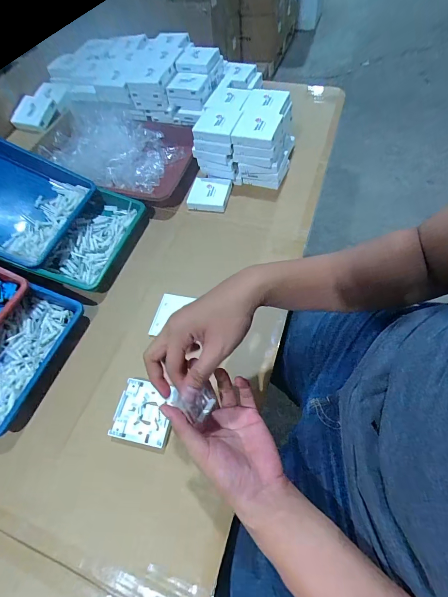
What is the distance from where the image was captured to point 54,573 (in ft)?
1.23

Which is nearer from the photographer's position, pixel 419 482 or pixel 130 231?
pixel 419 482

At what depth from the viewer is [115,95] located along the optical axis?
70.1 cm

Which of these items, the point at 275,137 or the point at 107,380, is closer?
the point at 107,380

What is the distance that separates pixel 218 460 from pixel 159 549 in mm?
186

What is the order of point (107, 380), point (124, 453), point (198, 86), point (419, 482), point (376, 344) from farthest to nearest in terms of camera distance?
point (198, 86)
point (107, 380)
point (124, 453)
point (376, 344)
point (419, 482)

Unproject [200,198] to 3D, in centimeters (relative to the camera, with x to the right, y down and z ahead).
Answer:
(-5.1, -22.0, 65.6)

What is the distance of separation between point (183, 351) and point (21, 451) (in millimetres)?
348

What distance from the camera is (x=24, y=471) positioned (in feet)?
1.44

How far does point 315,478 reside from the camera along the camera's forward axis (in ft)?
1.16

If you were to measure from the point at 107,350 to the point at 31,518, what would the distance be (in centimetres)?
24.6

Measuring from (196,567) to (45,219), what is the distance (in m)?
0.63

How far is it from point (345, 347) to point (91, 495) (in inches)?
16.22

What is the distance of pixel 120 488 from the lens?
1.381 feet

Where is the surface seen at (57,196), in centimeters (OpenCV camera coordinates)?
(-34.7, -21.2, 62.4)

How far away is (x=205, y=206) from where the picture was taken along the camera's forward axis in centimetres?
66.0

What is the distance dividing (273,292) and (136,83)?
0.64 m

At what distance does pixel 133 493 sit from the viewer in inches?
16.37

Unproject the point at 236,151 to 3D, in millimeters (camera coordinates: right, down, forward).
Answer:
(25, -298, 606)

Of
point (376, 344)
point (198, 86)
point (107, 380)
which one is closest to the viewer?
point (376, 344)

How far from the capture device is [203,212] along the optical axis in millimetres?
662

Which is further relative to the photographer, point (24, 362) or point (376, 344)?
point (24, 362)

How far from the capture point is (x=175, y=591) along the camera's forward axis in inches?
14.07
